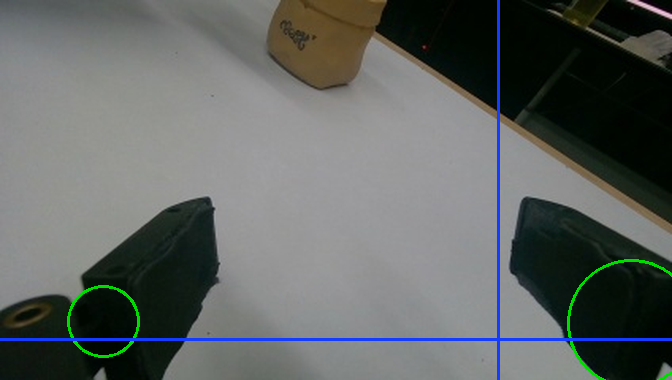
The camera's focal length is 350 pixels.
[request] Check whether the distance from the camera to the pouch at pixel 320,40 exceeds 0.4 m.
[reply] Nope.
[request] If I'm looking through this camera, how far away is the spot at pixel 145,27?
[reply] Roughly 0.267 m from the viewpoint.
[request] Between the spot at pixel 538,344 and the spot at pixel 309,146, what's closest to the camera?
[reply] The spot at pixel 538,344 is the nearer one.
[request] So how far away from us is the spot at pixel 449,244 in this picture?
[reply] 0.201 m, roughly.
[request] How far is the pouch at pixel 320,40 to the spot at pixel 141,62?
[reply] They're about 0.127 m apart.
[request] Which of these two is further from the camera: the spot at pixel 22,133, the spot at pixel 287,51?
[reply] The farther one is the spot at pixel 287,51.
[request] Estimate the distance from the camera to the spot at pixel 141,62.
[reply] The camera is 0.230 m from the spot at pixel 141,62.
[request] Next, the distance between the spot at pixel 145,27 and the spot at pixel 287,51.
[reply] It's about 0.111 m.
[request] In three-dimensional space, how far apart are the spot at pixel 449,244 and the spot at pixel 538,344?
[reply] Close to 0.064 m.
